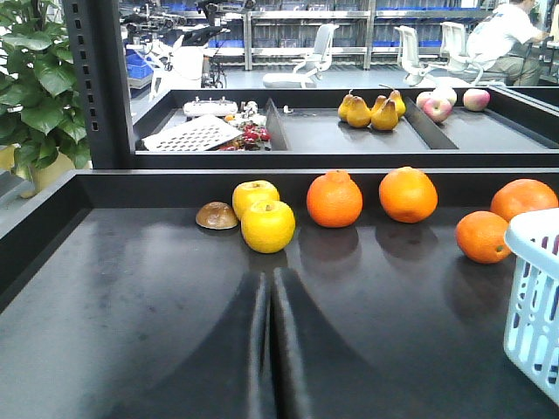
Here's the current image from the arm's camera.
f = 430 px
Prompt: What's the camera's distance to the small brown half-shell located at 217,216, in inches? Number only.
Response: 28.2

Prompt: How far does the spot at pixel 500,405 lie from the point of view of this shot, in inches? Number only.
Response: 15.6

Prompt: Which of the spot at pixel 288,92 and the spot at pixel 115,321 is the camera farther from?
Response: spot at pixel 288,92

Prompt: In this picture, how far from the camera is the spot at pixel 136,326, in inches? Number only.
Response: 19.4

Prompt: Determine the distance from the small brown half-shell located at 217,216 to the spot at pixel 54,384. (Unit: inches) Number only.
Response: 13.9

Prompt: For the spot at pixel 21,384 and the spot at pixel 433,93, whose distance to the camera is larger?
Response: spot at pixel 433,93

Prompt: Can you tell how far the spot at pixel 54,384 is from the camera, in inches? Number only.
Response: 16.4

